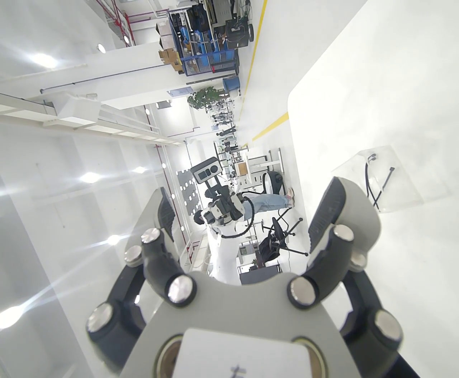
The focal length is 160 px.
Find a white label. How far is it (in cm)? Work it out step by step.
Location: (208, 353)
Endpoints: (179, 353), (308, 353)
Size in the image = 308 - 179 = 129 px
Physical size ~ 3.6 cm
Distance from the camera = focal length * physical size / size in the image = 160 * 3.6 / 129 = 4.5 cm
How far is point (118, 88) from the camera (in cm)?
425.5
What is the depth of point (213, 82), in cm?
500.3
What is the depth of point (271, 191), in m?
3.001
